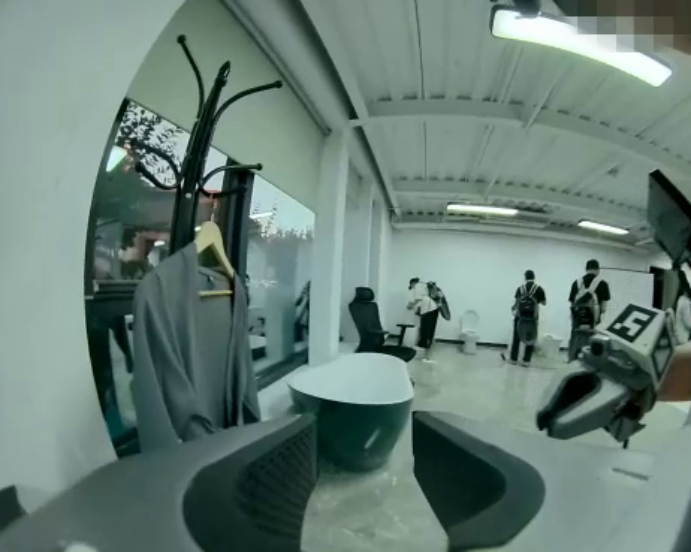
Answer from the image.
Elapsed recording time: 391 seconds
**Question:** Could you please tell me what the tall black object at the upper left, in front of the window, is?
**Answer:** It is a coat rack with curved hooks.

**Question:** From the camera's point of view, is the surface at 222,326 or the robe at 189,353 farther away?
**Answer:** surface at 222,326

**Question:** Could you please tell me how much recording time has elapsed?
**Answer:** 391 seconds

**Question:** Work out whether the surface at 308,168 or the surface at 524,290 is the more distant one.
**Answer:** surface at 524,290

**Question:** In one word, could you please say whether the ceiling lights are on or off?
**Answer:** On

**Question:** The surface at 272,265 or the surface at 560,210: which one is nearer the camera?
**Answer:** surface at 272,265

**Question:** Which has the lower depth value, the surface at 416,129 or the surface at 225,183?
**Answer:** surface at 225,183

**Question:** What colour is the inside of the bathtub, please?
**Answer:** White

